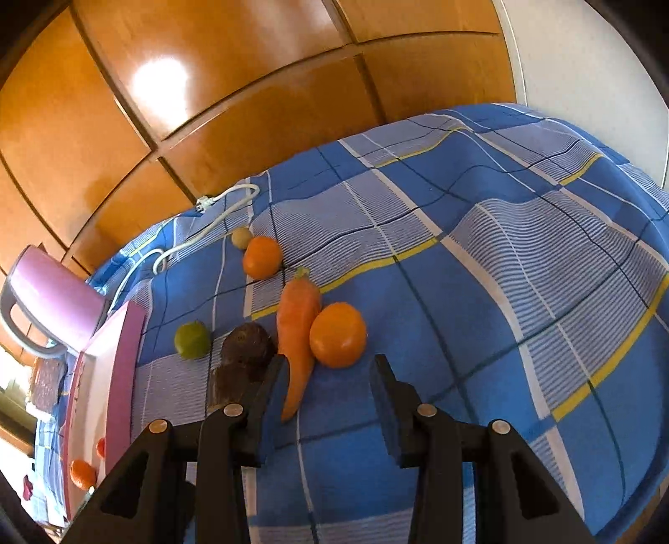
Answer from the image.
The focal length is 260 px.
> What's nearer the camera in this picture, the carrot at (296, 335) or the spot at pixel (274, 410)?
The spot at pixel (274, 410)
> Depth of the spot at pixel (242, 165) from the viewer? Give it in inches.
Approximately 16.2 inches
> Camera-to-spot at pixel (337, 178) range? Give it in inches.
Approximately 12.0 inches
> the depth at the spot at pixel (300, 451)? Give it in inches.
Approximately 4.8 inches
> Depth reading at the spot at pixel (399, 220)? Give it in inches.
Approximately 8.5 inches
